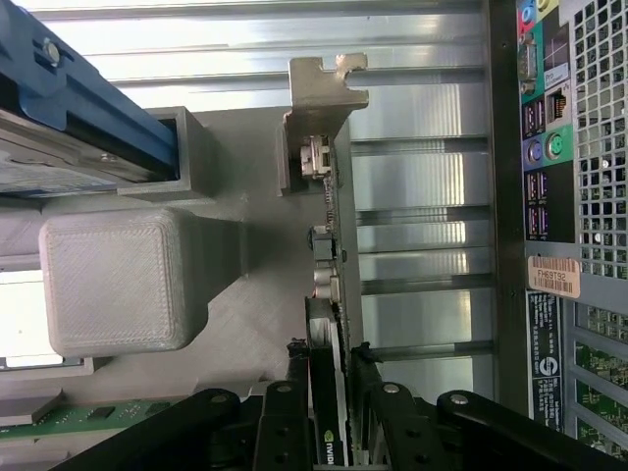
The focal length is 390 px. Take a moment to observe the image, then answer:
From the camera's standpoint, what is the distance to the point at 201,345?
0.702ft

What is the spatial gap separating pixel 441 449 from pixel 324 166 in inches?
3.71

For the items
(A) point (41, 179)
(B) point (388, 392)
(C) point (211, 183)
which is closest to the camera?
(B) point (388, 392)

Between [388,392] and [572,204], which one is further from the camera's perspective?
[572,204]

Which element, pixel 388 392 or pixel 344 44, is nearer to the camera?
pixel 388 392

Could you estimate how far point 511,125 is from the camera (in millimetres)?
203

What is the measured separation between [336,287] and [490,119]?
0.448ft

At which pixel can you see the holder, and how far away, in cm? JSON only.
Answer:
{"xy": [199, 161], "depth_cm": 18.8}

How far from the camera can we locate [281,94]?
21.8cm

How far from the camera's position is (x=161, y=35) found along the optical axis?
215mm

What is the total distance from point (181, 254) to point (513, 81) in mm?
202

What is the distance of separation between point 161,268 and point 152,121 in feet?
0.332

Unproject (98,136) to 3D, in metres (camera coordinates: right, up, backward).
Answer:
(-0.064, 0.031, -0.113)

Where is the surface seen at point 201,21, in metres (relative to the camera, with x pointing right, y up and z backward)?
(-0.063, 0.123, -0.215)

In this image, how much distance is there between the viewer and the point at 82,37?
0.214 m

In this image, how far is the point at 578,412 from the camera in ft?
0.680

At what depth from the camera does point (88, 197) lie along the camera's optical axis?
20.7 centimetres

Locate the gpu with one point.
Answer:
(335, 244)

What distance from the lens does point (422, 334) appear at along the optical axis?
0.225 meters
